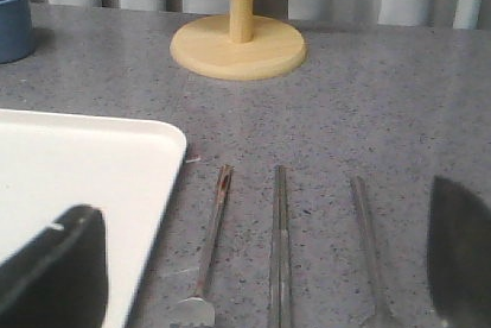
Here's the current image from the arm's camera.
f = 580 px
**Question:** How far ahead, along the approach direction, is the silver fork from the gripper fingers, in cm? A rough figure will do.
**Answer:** 16 cm.

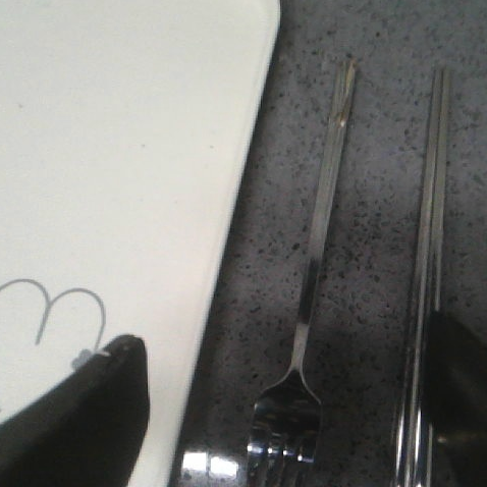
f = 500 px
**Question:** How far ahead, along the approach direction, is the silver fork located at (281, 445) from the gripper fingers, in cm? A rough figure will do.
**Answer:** 4 cm.

